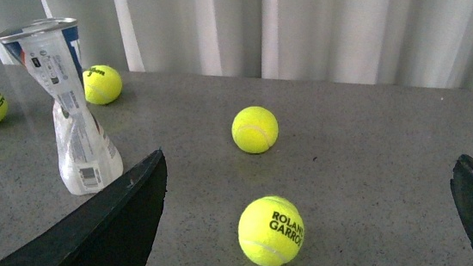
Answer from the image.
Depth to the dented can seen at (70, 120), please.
35.7 cm.

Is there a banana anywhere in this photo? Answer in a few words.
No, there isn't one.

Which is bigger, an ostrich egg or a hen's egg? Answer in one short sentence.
An ostrich egg is bigger than a hen's egg.

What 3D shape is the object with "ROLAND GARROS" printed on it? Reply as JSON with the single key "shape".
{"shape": "sphere"}

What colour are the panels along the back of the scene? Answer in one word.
White

